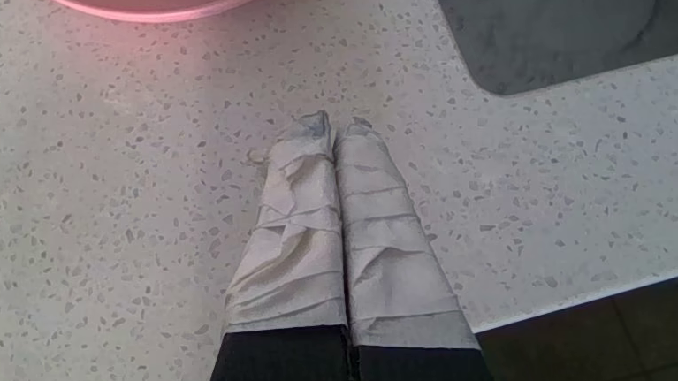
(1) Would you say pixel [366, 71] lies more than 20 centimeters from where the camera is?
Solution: Yep
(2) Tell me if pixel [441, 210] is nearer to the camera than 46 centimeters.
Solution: Yep
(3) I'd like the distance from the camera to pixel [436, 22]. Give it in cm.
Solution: Around 30.2 centimeters.
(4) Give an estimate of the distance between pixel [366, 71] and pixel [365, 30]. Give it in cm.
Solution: About 2.4 centimeters, straight-line.
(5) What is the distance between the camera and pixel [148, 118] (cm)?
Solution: I'd estimate 27.5 centimeters.
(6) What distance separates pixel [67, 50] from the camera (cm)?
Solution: Somewhere near 28.2 centimeters.
